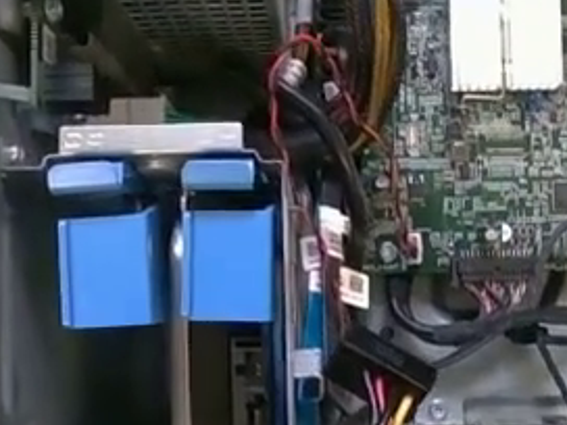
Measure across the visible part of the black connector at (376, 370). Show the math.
Actual size ≈ 2.2 cm
Endpoints: (338, 348), (421, 396)
Size in pixels = sqrt((421 - 338)^2 + (396 - 348)^2) = 96 px
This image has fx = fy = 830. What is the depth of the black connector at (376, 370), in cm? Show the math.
Distance = focal length * actual size / size in pixels = 830 * 2.2 / 96 = 19.0 cm
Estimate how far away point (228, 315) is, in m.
0.195
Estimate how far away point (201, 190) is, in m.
0.201
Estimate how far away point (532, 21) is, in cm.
32.8
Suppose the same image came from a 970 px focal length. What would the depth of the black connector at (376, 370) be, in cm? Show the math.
Distance = focal length * actual size / size in pixels = 970 * 2.2 / 96 = 22.2 cm
